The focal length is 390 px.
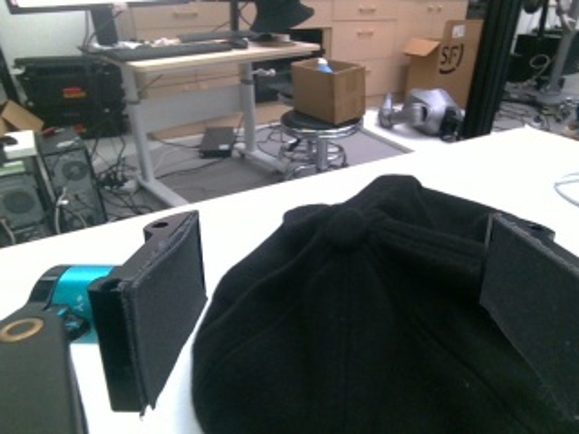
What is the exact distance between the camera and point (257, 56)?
146.7 cm

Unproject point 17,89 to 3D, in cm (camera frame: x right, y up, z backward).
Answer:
(-159.2, 74.8, -234.2)

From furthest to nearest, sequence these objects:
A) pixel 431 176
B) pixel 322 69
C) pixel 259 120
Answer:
pixel 259 120
pixel 322 69
pixel 431 176

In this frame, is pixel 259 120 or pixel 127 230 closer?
pixel 127 230

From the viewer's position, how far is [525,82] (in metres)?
3.387

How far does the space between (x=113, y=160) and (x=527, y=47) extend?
3.440 meters

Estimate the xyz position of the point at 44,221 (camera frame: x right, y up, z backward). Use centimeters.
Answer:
(-79.4, -1.5, -129.7)

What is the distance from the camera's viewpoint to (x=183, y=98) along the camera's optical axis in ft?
5.936

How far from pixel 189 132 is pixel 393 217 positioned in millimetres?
2468

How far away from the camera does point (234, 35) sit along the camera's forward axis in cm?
170.3

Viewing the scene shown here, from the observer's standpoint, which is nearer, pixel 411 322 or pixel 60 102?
pixel 411 322

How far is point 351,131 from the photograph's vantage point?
4.602 ft

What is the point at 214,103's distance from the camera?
1899 mm

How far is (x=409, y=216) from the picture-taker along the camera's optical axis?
216 millimetres

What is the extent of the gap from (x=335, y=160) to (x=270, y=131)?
779 mm

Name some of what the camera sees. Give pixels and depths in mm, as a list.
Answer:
- cap (391,306): 168 mm

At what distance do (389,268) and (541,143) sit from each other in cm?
57.5

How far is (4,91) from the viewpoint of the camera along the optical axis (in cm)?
230.2
